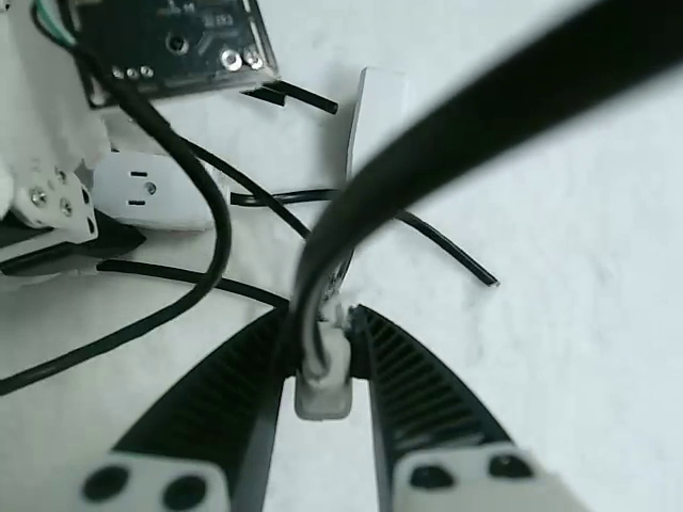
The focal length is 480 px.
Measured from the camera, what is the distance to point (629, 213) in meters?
0.227

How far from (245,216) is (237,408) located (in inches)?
5.36

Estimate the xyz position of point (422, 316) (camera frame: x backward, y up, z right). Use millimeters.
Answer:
(-217, -27, 32)

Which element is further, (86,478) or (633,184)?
(633,184)

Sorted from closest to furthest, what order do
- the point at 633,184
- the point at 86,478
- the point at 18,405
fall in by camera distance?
the point at 86,478, the point at 18,405, the point at 633,184

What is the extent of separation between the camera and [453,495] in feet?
0.237

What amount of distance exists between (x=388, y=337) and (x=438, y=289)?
10.1 centimetres

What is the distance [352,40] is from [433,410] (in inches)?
7.51

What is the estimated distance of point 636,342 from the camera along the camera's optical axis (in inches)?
8.68

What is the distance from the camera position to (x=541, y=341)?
0.218m

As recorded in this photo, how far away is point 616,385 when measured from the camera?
0.715ft

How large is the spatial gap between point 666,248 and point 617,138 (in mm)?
57

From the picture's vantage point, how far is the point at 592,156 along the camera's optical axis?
0.229 m

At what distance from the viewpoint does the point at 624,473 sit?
21.4 centimetres

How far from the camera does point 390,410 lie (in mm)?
96

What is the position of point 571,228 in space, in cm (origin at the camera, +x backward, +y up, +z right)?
(-22.5, 1.3, 10.3)

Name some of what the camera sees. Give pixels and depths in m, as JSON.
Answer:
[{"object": "white table", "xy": [555, 268], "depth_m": 0.222}, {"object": "small white plug", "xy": [321, 394], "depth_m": 0.123}]
